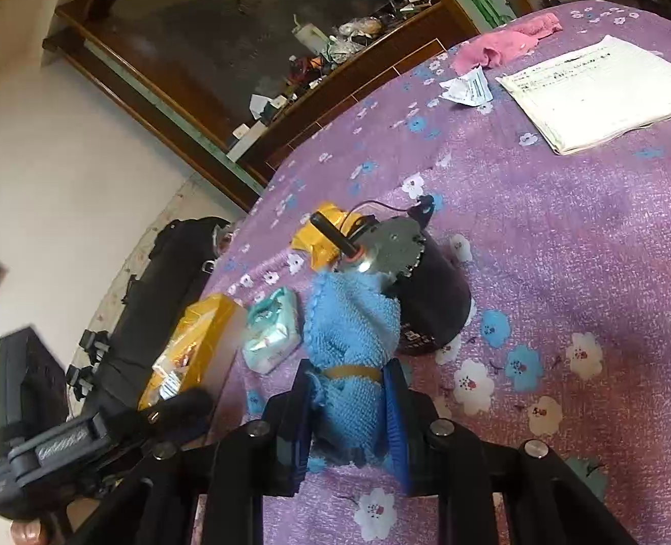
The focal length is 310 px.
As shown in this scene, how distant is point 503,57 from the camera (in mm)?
299

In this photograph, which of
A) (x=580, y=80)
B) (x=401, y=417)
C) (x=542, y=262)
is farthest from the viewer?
(x=580, y=80)

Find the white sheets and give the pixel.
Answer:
(606, 92)

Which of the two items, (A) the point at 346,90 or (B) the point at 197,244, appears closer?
(A) the point at 346,90

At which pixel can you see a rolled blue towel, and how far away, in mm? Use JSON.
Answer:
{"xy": [352, 346], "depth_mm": 109}

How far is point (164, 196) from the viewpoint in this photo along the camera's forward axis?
1634mm

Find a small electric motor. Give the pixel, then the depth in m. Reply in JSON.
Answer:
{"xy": [402, 269], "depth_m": 0.134}

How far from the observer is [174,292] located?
1.282 m

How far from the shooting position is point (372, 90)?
1.047 meters

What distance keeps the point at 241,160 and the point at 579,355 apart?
1.631 metres

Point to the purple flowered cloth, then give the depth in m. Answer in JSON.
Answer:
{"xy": [606, 259], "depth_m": 0.107}

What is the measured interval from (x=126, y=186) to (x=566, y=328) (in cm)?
194.7

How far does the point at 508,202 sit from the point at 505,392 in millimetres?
122

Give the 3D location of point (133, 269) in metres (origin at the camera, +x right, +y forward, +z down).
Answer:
(-1.051, 1.379, -0.024)

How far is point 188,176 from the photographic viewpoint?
1.785 metres

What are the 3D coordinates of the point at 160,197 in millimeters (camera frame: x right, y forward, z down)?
(-1038, 1611, -453)

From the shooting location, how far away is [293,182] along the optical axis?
1.956ft

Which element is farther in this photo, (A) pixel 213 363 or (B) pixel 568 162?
(A) pixel 213 363

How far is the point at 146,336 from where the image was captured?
1.142m

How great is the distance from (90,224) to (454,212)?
68.56 inches

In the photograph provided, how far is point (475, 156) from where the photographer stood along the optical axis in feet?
0.749
